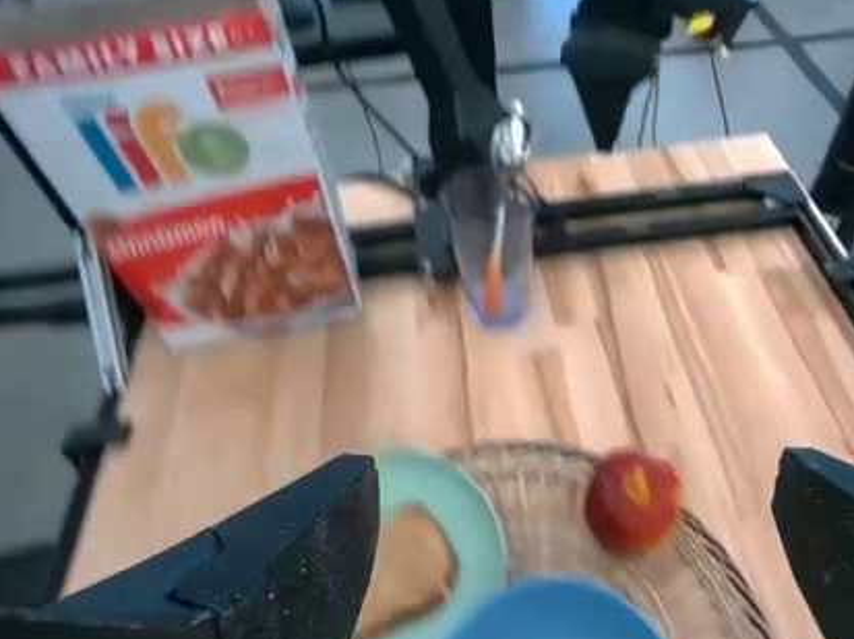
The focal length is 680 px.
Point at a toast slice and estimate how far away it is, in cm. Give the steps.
Position in the image: (414, 575)
Edge pixels: (400, 626), (429, 512)
Size in pixels = √((429 − 400)² + (626 − 512)²) = 118 px
Actual size ≈ 8.6 cm
Distance from the camera = focal length × actual size ÷ size in pixels = 680 × 8.6 ÷ 118 = 49.6 cm
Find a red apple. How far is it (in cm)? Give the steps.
Position in the image: (635, 489)
Edge pixels: (632, 451), (632, 555)
Size in pixels = 555 − 451 = 104 px
Actual size ≈ 7.2 cm
Distance from the camera = focal length × actual size ÷ size in pixels = 680 × 7.2 ÷ 104 = 47.1 cm
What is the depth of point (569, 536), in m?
0.532
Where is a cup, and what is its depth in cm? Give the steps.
Position in the image: (478, 195)
Edge pixels: (480, 168), (514, 324)
Size in pixels = √((514 − 480)² + (324 − 168)²) = 160 px
Actual size ≈ 15.7 cm
Distance from the camera = focal length × actual size ÷ size in pixels = 680 × 15.7 ÷ 160 = 66.7 cm
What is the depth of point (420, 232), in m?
0.746
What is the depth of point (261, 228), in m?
0.594
